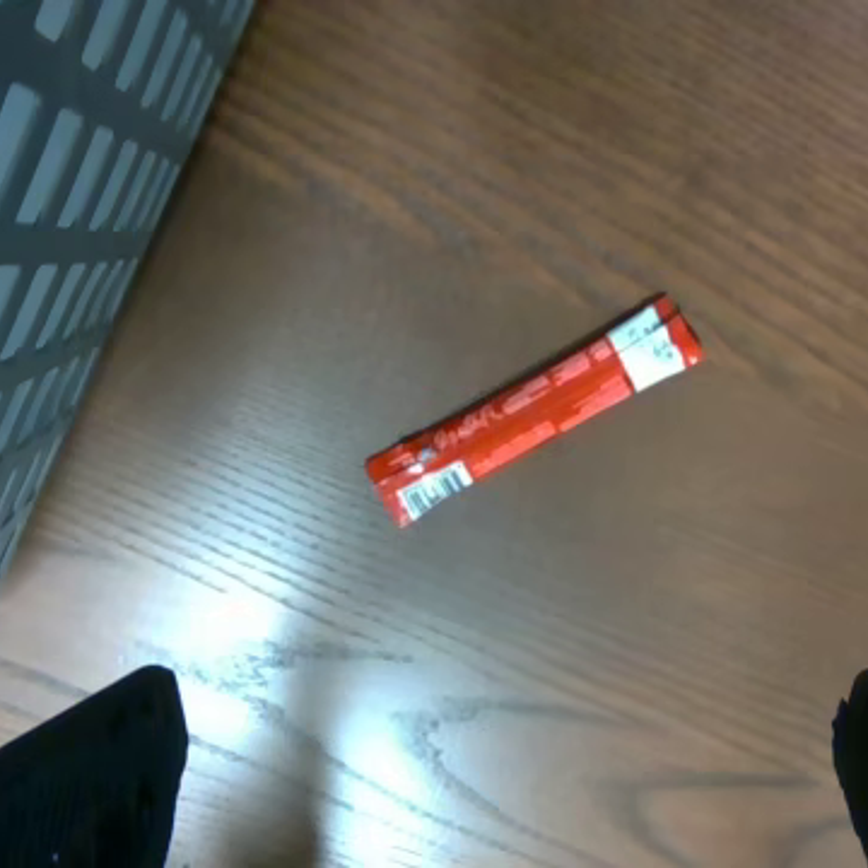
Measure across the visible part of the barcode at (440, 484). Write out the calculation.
Actual size ≈ 3.4 cm
Opposite edges: (403, 507), (467, 469)
Size in pixels = √((467 − 403)² + (507 − 469)²) = 74 px
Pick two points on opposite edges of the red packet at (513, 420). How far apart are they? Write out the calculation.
Actual size ≈ 15.9 cm
Opposite edges: (379, 496), (687, 324)
Size in pixels = √((687 − 379)² + (496 − 324)²) = 353 px
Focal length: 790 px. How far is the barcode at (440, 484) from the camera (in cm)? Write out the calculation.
Distance = focal length × actual size / size in pixels = 790 × 3.4 / 74 = 36.3 cm
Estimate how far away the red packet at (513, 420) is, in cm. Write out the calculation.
Distance = focal length × actual size / size in pixels = 790 × 15.9 / 353 = 35.6 cm
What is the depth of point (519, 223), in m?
0.345
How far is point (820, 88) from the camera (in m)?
0.349
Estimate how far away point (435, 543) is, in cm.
36.7
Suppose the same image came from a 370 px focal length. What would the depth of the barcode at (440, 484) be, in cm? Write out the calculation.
Distance = focal length × actual size / size in pixels = 370 × 3.4 / 74 = 17.0 cm
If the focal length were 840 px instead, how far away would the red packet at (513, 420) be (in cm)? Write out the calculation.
Distance = focal length × actual size / size in pixels = 840 × 15.9 / 353 = 37.8 cm
